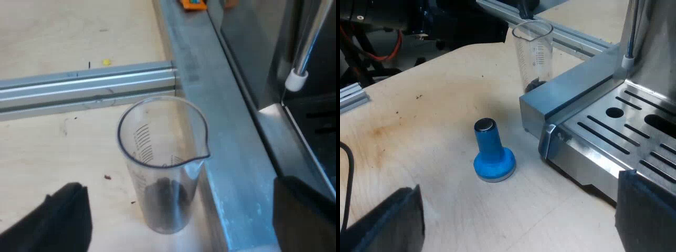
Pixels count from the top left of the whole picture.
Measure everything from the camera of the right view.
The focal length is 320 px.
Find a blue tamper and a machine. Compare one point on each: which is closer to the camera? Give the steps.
Blue tamper: pixel (492, 152), depth ≈ 36.2 cm
Machine: pixel (571, 89), depth ≈ 40.8 cm
Compare the depths: 36.2 < 40.8
Closer to the camera: blue tamper
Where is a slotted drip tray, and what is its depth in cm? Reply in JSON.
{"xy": [634, 126], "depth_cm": 33.6}
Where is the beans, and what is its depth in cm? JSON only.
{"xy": [536, 83], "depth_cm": 44.0}
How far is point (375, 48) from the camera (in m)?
2.372
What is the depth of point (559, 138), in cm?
34.3
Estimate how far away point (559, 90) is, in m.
0.408
